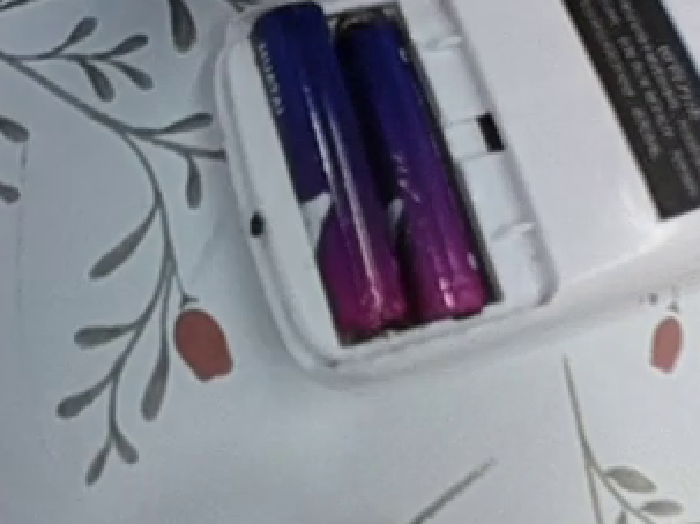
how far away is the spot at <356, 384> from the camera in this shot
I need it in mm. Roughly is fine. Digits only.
110

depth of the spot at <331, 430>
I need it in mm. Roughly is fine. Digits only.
108

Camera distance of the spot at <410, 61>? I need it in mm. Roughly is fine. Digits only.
106

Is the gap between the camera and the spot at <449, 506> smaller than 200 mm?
Yes.

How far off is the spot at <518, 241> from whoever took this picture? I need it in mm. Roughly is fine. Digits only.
101

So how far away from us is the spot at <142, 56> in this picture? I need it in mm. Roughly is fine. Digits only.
118

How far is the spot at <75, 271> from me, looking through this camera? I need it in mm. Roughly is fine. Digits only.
109

